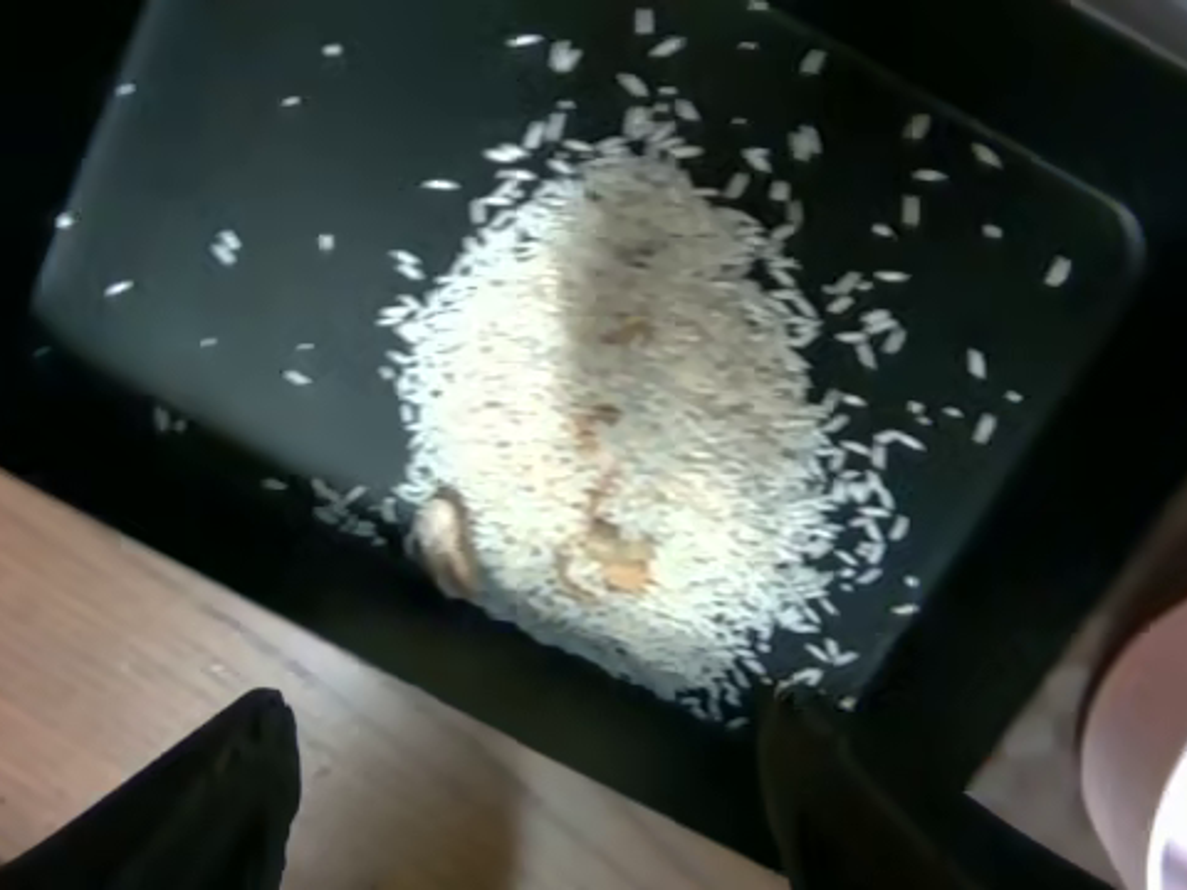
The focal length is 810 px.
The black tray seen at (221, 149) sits 20 centimetres from the camera.
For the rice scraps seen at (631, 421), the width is 11 centimetres.
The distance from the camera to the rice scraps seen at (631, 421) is 20 centimetres.
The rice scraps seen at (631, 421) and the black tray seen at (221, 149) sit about 13 centimetres from each other.
